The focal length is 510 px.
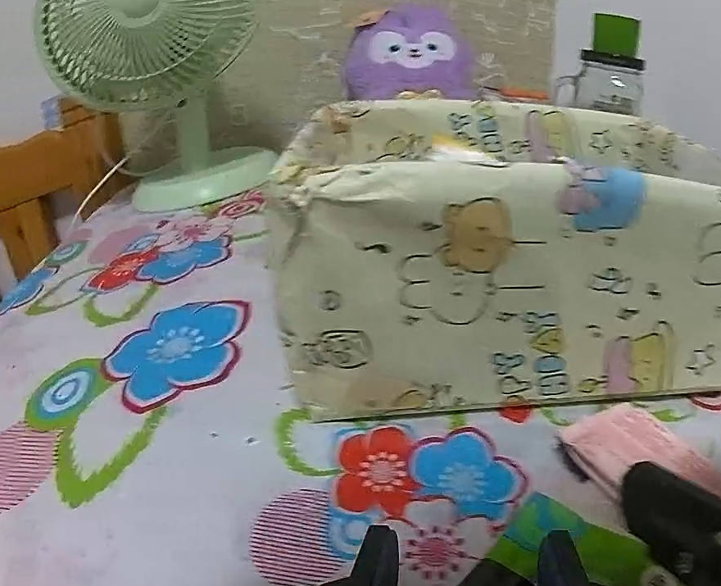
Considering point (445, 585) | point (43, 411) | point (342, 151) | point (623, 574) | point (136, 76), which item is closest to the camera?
point (623, 574)

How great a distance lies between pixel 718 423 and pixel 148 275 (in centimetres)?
35.6

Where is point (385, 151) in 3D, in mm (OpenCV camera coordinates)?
(11, -81, 280)

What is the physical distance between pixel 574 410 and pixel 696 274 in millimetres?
74

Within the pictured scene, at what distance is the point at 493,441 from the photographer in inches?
6.90

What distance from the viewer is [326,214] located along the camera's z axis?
0.464ft

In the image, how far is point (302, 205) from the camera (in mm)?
139

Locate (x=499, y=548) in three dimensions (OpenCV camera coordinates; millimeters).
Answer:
(33, 63, 110)

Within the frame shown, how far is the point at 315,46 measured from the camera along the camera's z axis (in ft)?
1.90

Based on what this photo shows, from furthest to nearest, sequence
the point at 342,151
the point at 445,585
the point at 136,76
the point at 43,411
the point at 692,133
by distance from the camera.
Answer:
the point at 692,133 > the point at 136,76 > the point at 342,151 > the point at 43,411 > the point at 445,585

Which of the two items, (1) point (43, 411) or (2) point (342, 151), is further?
(2) point (342, 151)

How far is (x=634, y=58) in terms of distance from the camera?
44.3 centimetres

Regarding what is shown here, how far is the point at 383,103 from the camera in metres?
0.27

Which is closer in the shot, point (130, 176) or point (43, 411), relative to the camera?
point (43, 411)

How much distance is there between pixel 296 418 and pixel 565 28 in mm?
604

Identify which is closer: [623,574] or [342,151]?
[623,574]

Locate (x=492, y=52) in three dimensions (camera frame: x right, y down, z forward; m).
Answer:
(0.146, -0.314, 0.577)

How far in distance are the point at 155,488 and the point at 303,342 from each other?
0.268 ft

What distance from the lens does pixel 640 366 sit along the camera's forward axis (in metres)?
0.17

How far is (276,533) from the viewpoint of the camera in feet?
0.49

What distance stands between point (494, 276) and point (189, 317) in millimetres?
189

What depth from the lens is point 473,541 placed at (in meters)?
0.14

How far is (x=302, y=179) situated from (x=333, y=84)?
1.689 feet
